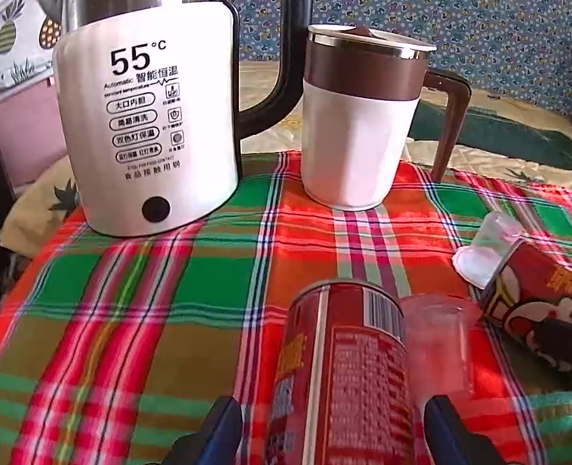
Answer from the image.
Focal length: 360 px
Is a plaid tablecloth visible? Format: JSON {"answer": true}
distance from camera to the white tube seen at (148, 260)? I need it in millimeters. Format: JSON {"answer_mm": null}
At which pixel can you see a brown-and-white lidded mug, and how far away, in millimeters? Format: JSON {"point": [363, 115], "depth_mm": 226}
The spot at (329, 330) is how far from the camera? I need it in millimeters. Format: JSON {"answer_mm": 115}
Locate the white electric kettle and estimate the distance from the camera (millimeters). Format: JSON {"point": [147, 123], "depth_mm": 213}
